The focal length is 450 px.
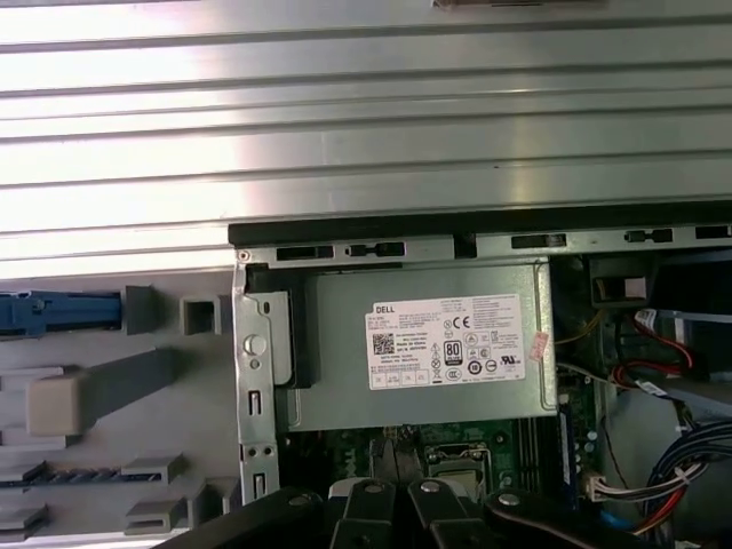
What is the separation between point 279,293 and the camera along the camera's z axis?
0.209m

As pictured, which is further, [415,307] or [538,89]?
[538,89]

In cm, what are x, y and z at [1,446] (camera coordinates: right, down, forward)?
(-28.8, 13.2, 35.3)

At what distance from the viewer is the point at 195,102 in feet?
1.251

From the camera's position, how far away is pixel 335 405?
0.220 meters

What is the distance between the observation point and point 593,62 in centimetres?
39.1

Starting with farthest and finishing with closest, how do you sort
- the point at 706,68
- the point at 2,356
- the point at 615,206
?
the point at 706,68 → the point at 2,356 → the point at 615,206

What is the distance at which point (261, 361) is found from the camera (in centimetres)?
20.7

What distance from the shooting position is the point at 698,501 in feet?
1.236

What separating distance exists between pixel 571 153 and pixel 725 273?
0.577 feet

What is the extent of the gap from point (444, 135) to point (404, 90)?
0.169ft

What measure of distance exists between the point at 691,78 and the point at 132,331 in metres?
0.511

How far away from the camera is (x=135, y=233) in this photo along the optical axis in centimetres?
37.8

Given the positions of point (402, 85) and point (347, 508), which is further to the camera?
point (402, 85)

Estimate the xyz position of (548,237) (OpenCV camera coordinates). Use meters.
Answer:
(0.087, -0.020, 0.216)

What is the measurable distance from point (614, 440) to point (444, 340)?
24.3 centimetres

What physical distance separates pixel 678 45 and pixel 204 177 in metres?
0.428

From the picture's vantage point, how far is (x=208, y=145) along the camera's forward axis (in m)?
0.381

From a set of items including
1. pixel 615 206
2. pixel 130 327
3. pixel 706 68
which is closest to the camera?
pixel 615 206

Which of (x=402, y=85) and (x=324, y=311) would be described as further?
(x=402, y=85)

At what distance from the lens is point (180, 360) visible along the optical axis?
36.9 cm

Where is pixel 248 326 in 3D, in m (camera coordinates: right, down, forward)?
(-0.054, 0.021, 0.207)

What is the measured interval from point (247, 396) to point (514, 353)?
0.129 m
